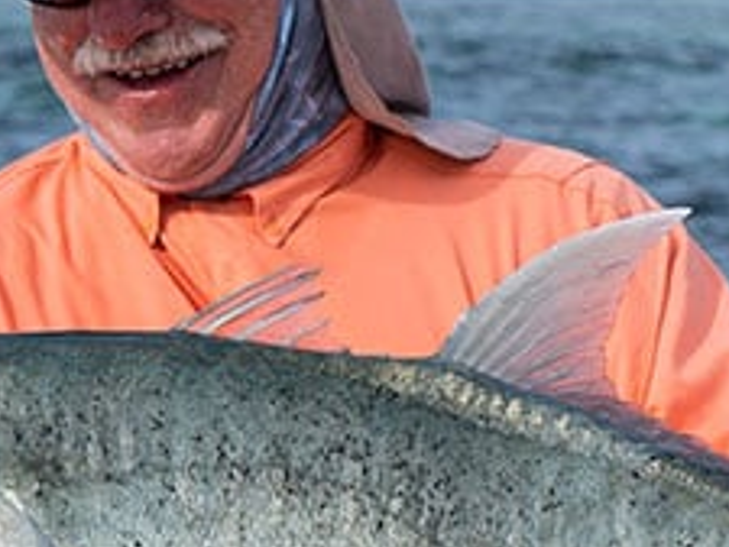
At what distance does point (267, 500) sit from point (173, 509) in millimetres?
84

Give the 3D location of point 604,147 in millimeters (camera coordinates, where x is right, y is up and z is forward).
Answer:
(1866, 982, 20421)

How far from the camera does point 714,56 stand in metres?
33.1

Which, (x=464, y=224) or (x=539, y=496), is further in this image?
(x=464, y=224)

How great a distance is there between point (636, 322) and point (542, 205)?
246mm

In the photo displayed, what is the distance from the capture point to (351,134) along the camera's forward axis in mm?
3442

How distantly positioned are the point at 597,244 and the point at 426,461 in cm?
30

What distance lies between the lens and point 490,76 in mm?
29097

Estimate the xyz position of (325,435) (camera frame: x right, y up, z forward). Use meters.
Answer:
(-0.03, -0.14, 2.33)

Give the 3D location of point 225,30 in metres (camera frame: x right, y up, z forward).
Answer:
(-0.17, 0.30, 3.25)

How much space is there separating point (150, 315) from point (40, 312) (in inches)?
5.5

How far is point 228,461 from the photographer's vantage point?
2298mm

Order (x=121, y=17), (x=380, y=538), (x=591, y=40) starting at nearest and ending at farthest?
(x=380, y=538) < (x=121, y=17) < (x=591, y=40)

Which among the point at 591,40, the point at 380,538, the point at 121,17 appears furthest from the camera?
the point at 591,40

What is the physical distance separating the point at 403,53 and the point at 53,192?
0.50 meters

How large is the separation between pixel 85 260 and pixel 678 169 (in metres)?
15.6

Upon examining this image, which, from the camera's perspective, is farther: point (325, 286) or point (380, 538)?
point (325, 286)

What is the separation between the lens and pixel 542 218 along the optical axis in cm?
337

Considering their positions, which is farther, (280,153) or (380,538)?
(280,153)

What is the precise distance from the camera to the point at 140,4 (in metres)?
3.19

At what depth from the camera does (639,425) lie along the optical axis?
8.13 feet

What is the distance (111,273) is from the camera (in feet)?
10.8

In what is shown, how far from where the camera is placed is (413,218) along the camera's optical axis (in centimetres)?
337
